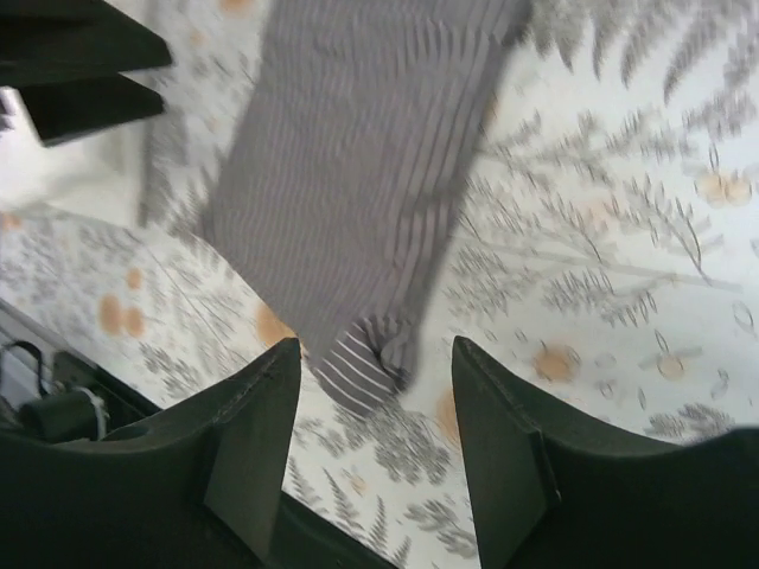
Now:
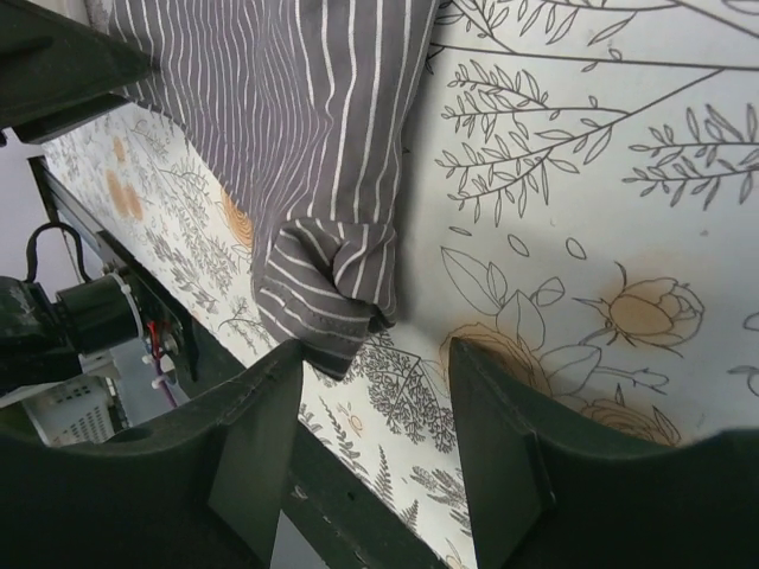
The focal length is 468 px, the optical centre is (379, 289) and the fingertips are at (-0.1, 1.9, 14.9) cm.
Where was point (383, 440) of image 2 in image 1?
[383, 490]
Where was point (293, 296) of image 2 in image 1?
[348, 367]
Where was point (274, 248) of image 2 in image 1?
[345, 333]
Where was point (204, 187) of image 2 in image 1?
[238, 309]
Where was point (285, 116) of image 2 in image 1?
[349, 263]
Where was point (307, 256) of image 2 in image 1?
[366, 341]
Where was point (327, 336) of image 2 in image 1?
[364, 393]
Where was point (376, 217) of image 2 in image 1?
[413, 319]
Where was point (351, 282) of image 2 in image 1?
[399, 356]
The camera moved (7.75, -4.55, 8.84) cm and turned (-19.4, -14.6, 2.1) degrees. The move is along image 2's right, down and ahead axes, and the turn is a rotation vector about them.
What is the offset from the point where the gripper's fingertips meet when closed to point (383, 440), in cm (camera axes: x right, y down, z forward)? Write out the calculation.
Same point in image 1: (383, 490)
Lens distortion: small
Without the rotation = (383, 490) rotated by (19.4, 14.6, -2.1) degrees = (505, 321)
Disparity in x = 505 - 383 = 122 px
Pixels from centre = 505 - 379 = 126 px
Depth = (focal length * move right - pixels from centre * move ahead) / disparity = (468 * 7.75 - 126 * 8.84) / 122 = (3627 - 1113.84) / 122 = 2513.16 / 122 = 20.6 cm
Right of the camera = (x - centre x) * depth / focal length = (383 - 379) * 20.6 / 468 = 0.2 cm
Down from the camera = (y - centre y) * depth / focal length = (440 - 289) * 20.6 / 468 = 6.6 cm
Offset = (right, down, depth) - fingertips = (0.2, 6.6, 20.6) - (-0.1, 1.9, 14.9) = (0.3, 4.7, 5.7) cm
Between the fingers? no
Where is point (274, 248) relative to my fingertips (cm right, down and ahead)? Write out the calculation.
Same point in image 1: (345, 333)
Lens distortion: small
Without the rotation = (345, 333) rotated by (19.4, 14.6, -2.1) degrees = (466, 170)
Disparity in x = 466 - 274 = 192 px
Pixels from centre = 466 - 379 = 87 px
Depth = (focal length * move right - pixels from centre * move ahead) / disparity = (468 * 7.75 - 87 * 8.84) / 192 = (3627 - 769.08) / 192 = 2857.92 / 192 = 14.9 cm
Right of the camera = (x - centre x) * depth / focal length = (274 - 379) * 14.9 / 468 = -3.3 cm
Down from the camera = (y - centre y) * depth / focal length = (248 - 289) * 14.9 / 468 = -1.3 cm
Offset = (right, down, depth) - fingertips = (-3.3, -1.3, 14.9) - (-0.1, 1.9, 14.9) = (-3.2, -3.2, 0.0) cm
Between the fingers? no
